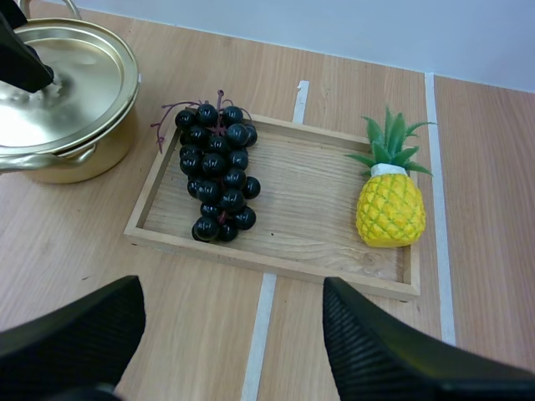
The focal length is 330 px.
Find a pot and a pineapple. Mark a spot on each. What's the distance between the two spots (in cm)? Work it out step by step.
Pot: at (69, 131), depth ≈ 26.4 cm
Pineapple: at (390, 212), depth ≈ 26.3 cm
Difference in the image plane ≈ 27.2 cm
Depth difference = 26.4 - 26.3 = 0.1 cm
Total distance = √(difference in the image plane² + depth difference²) = √(27.2² + 0.1²) = 27.2 cm
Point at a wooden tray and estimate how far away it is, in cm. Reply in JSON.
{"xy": [303, 238], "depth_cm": 30.7}
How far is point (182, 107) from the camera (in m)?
0.38
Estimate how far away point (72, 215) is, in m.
0.31
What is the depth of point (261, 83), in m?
0.40
